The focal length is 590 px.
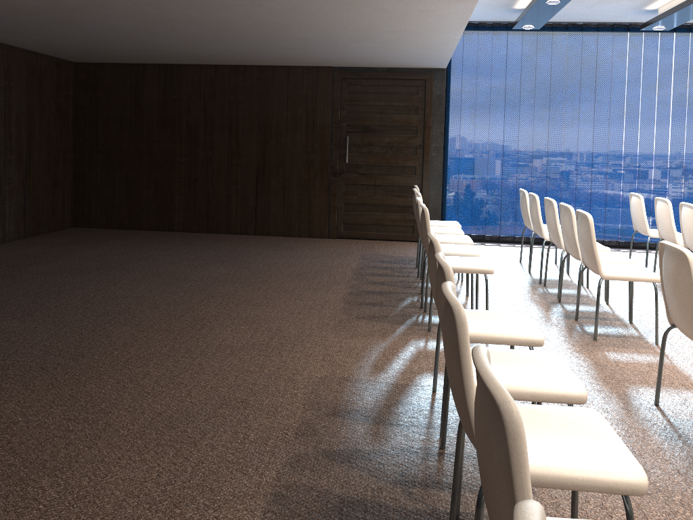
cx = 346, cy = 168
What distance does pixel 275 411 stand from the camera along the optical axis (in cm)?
293

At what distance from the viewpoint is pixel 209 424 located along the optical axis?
278 centimetres

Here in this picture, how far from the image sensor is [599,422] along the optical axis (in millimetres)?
1871

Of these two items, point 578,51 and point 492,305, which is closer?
point 492,305

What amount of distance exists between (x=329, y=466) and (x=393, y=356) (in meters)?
1.37

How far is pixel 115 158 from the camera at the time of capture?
8786 millimetres

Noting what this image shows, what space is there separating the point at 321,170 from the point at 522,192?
2.92 meters

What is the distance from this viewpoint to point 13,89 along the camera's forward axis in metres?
7.46

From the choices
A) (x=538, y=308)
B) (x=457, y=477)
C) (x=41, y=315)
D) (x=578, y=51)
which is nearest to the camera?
(x=457, y=477)

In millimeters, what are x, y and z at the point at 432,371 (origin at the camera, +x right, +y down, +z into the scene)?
(508, 1205, 3523)

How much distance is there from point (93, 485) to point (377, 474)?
1.10 metres

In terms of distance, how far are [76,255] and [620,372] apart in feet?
18.6

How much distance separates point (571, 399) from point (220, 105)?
7.23m

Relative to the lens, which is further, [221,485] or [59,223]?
[59,223]

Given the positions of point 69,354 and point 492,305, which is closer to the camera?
point 69,354

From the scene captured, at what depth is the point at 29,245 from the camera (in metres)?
7.28

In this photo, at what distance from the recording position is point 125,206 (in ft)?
28.9

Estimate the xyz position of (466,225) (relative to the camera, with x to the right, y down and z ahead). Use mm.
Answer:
(1731, 818, 8546)

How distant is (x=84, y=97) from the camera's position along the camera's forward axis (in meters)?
8.81

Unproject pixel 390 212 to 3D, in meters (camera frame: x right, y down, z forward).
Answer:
(0.62, 0.64, 8.46)

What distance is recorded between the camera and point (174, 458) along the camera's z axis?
2.46 m

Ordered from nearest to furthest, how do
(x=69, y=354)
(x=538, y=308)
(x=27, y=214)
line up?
(x=69, y=354)
(x=538, y=308)
(x=27, y=214)

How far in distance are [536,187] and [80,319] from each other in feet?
20.5
